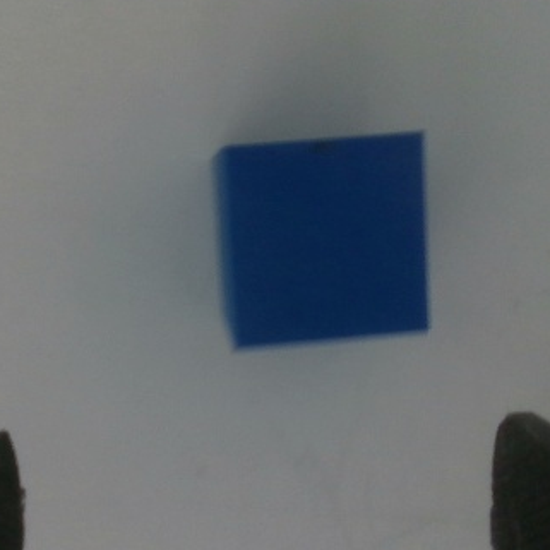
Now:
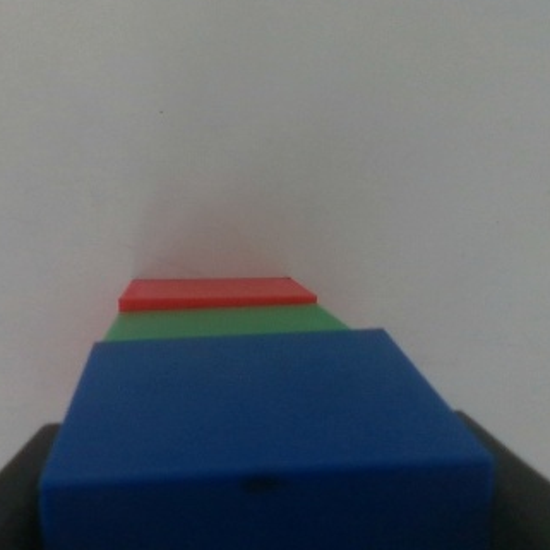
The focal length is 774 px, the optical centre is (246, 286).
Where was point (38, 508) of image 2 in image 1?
on the gripper
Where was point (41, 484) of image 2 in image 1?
on the gripper
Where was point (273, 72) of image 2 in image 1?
out of view
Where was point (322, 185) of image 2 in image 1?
out of view
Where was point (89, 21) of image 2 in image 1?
out of view
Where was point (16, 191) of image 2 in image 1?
out of view
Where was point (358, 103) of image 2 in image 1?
out of view
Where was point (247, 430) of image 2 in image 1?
on the gripper
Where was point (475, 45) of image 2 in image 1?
out of view
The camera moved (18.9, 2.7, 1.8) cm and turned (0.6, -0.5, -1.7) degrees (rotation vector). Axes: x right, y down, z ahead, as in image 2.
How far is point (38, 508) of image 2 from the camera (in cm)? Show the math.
Same point in image 1: it moves with the camera, so can't triangulate
Depth: about 9.2 cm
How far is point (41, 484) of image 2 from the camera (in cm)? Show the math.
Same point in image 1: it moves with the camera, so can't triangulate
Depth: about 8.8 cm
